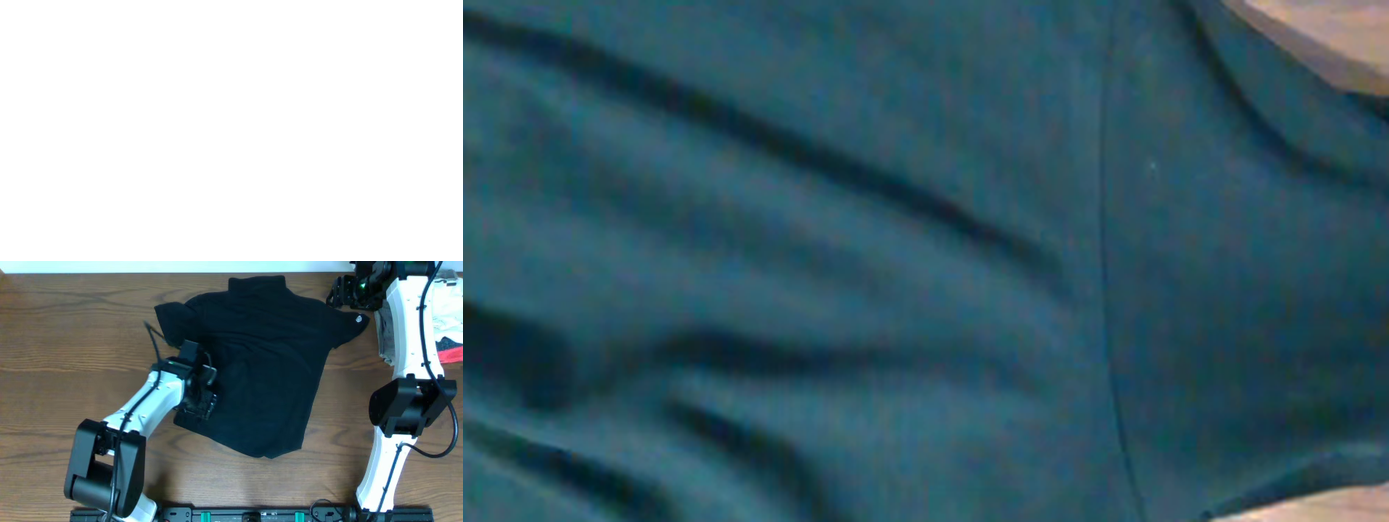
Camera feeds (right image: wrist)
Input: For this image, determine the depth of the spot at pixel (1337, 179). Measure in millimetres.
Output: Somewhere near 253 millimetres.
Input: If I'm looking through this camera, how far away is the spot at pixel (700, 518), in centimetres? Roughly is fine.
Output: It's about 29 centimetres away.
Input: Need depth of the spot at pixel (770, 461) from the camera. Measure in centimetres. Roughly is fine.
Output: I'd say 29 centimetres.
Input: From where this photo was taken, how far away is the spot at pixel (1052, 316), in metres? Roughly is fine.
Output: Looks like 0.27 metres.
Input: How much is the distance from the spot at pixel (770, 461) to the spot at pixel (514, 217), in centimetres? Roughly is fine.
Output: That's roughly 12 centimetres.
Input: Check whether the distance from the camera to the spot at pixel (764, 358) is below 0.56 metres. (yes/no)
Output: yes
